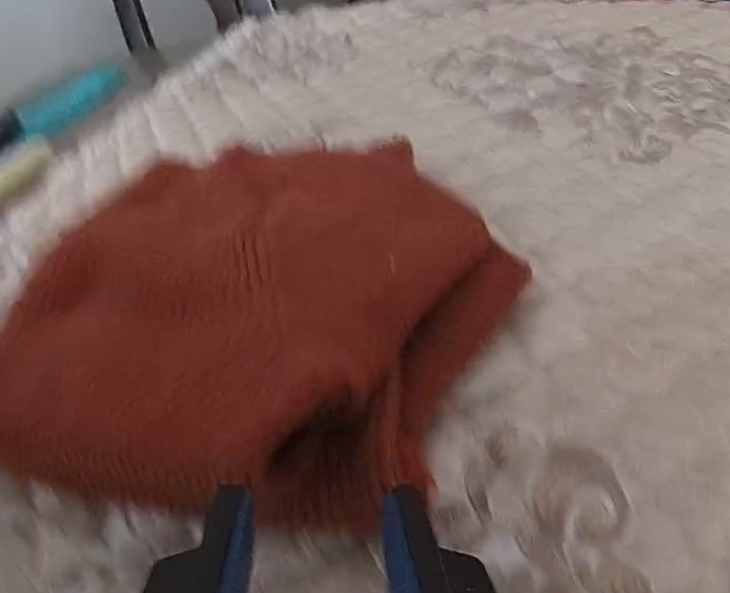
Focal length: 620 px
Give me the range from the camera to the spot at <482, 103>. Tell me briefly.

Close to 13.9 in.

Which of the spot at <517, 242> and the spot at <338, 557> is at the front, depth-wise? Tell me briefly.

That's the spot at <338, 557>.

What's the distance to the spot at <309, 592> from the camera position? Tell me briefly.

Estimated at 6.1 in.

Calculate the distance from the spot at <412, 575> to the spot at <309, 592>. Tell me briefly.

3.0 in

